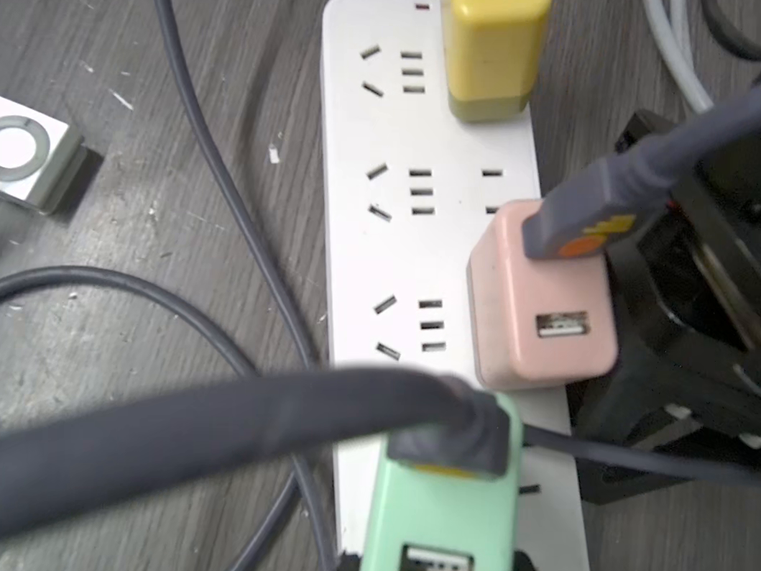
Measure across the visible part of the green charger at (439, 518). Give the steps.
Real span ≈ 2.4 cm
Edges: (370, 510), (515, 528)
Span in the image = √((515 − 370)² + (528 − 510)²) = 146 px
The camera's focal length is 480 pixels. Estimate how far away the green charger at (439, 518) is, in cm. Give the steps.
Distance from the camera = focal length × real span / span in the image = 480 × 2.4 / 146 = 7.9 cm
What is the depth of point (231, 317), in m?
0.169
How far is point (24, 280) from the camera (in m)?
0.158
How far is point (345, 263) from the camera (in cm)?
14.9
